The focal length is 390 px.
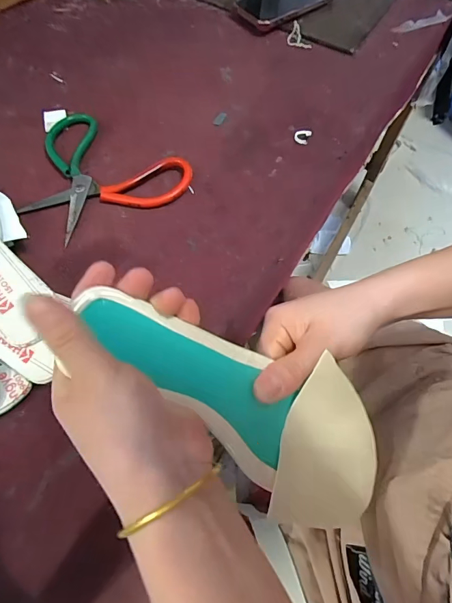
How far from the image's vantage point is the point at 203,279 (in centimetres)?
38.3

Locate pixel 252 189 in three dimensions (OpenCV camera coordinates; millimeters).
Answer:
(31, -128, 443)

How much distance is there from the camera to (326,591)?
31.4 cm

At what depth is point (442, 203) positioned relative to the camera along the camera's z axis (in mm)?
1313

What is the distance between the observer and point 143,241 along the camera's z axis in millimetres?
405

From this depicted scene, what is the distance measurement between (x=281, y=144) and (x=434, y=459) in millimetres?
369

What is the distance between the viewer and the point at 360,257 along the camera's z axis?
121.8cm

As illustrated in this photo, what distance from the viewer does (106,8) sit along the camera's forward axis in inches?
23.71

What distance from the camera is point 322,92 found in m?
0.511

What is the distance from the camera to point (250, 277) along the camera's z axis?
0.387m

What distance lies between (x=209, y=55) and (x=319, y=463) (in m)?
0.534

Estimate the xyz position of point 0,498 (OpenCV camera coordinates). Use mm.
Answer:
(-171, 149, 295)

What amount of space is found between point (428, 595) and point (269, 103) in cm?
51.2

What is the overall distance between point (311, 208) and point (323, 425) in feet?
0.837

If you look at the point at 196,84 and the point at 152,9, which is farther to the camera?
the point at 152,9

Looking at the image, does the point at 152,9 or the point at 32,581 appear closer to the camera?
the point at 32,581

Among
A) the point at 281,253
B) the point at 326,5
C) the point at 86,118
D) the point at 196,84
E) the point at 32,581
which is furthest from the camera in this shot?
the point at 326,5

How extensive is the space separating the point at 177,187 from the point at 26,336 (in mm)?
213

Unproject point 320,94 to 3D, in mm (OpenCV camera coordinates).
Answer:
(123, -270, 510)

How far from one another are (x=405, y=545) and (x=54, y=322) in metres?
0.257

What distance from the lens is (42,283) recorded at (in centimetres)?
34.8

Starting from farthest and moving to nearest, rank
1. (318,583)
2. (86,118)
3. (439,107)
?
1. (439,107)
2. (86,118)
3. (318,583)

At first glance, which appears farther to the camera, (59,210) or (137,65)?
(137,65)
